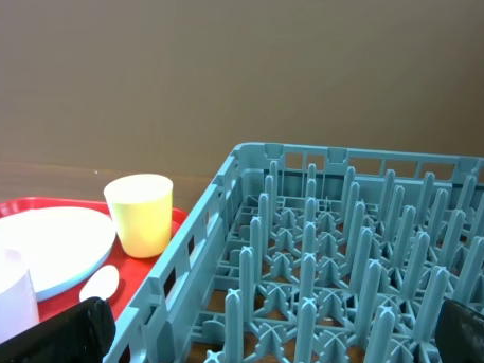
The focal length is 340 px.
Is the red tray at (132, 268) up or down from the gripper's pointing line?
Move the gripper down.

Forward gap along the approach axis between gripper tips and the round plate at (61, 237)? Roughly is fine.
It's 12 inches.

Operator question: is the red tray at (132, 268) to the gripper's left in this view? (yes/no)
yes

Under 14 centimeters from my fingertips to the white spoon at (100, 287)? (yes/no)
no

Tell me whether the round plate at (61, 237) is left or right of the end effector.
Easy: left.

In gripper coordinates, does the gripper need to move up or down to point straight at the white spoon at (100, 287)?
Go down.

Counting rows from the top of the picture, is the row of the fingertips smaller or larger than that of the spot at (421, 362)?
The row number is smaller for the fingertips.

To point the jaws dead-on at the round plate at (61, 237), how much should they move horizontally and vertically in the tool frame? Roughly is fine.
Go 11 inches left and 6 inches down.

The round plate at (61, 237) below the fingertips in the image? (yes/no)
No.

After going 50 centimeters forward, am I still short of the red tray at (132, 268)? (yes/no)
no

